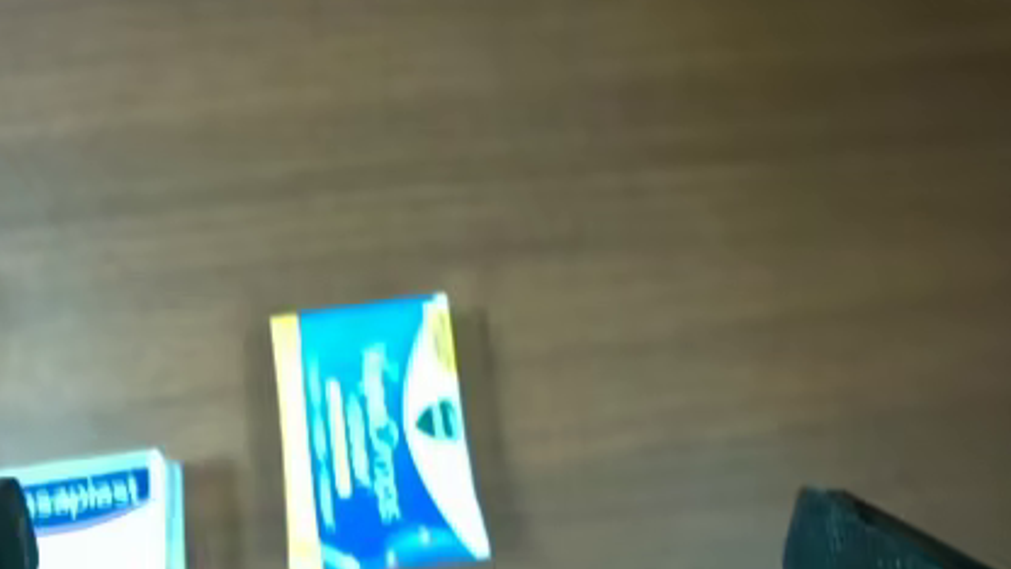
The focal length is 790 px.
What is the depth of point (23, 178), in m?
0.408
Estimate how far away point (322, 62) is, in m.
0.438
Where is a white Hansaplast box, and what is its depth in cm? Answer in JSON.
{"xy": [105, 502], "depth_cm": 31.1}
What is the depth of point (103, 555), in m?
0.303
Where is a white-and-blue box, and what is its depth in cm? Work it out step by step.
Pixel: (385, 519)
Opposite edges: (282, 453), (463, 427)
Size in pixels = sqrt((463 - 282)^2 + (453 - 427)^2) = 183 px
Real size: about 7.7 cm
Distance = focal length * real size / size in pixels = 790 * 7.7 / 183 = 33.2 cm
